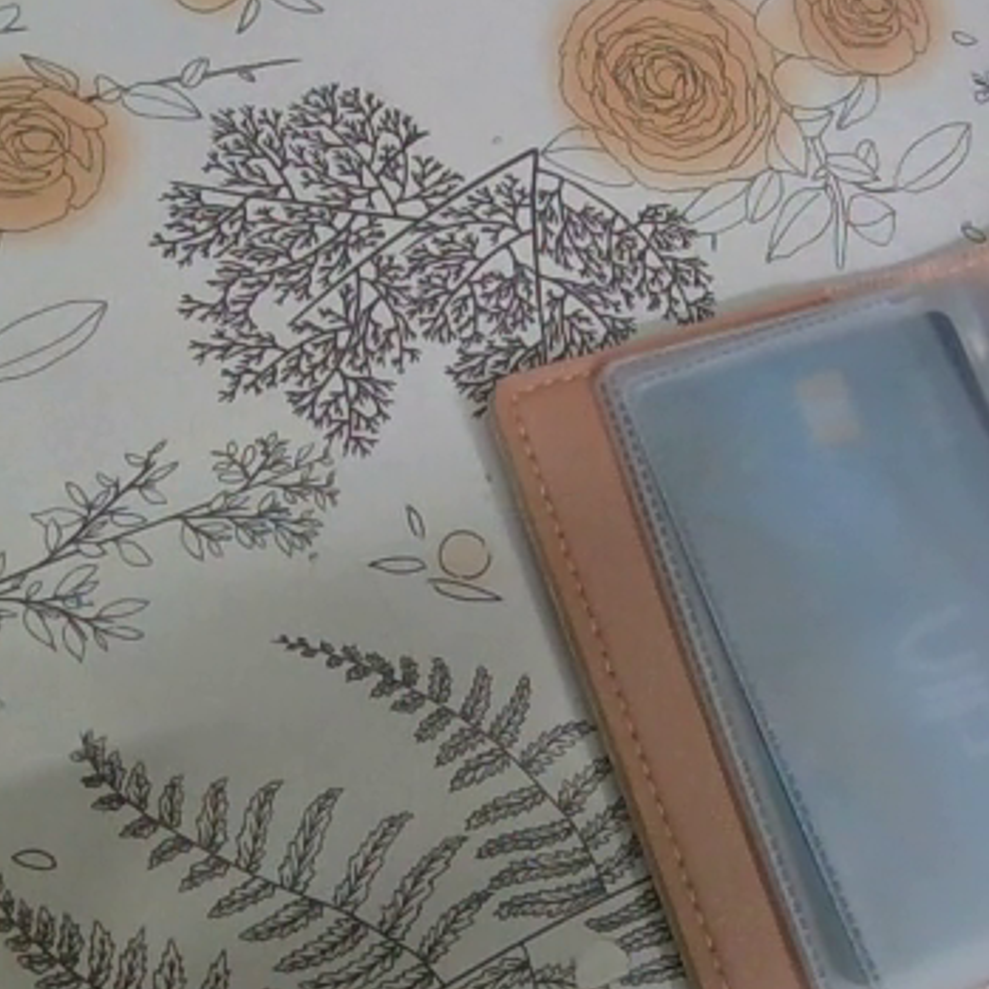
Operator: If the hand keeps moving straight where it points, how far until the fingertips are level with the blue credit card at (865, 622)? Measure in centimetres. A rough figure will do. Digits only.
Robot: 6
Operator: Does the blue credit card at (865, 622) sit on the left-hand side of the gripper in this picture?
Robot: No
